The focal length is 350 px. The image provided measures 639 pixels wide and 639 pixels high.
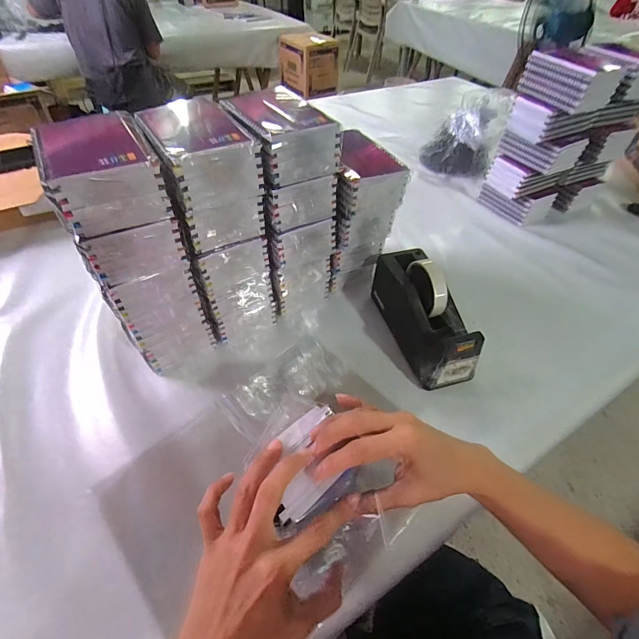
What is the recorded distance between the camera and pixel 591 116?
660mm

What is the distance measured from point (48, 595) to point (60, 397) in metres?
0.222

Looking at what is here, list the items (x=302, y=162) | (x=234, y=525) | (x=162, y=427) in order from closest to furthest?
(x=234, y=525), (x=302, y=162), (x=162, y=427)

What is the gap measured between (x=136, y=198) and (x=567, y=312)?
631 mm

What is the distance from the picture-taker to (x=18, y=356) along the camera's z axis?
500 mm

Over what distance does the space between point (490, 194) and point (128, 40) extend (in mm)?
1640

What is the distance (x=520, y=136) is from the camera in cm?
66.8

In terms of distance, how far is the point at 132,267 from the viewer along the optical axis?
1.186 feet

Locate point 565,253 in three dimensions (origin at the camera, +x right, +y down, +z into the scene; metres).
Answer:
(0.482, -0.129, 0.688)

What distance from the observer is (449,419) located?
1.496ft

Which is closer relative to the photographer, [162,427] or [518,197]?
[162,427]

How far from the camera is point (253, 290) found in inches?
19.25

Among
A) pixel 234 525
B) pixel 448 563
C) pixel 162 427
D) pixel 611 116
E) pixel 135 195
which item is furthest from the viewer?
pixel 611 116

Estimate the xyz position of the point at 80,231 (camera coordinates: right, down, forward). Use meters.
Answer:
(-0.217, -0.079, 0.318)

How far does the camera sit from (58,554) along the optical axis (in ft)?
1.121

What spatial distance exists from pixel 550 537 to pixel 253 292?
408 mm

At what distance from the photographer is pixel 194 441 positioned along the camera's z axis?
42.9 centimetres

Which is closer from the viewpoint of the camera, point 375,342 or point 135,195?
point 135,195

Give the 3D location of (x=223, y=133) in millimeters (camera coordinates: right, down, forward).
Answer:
(-95, -185, 347)

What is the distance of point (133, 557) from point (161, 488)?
0.065 meters

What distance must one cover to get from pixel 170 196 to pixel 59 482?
1.102 ft

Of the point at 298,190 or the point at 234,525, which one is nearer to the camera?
the point at 234,525

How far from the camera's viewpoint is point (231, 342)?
0.526 m
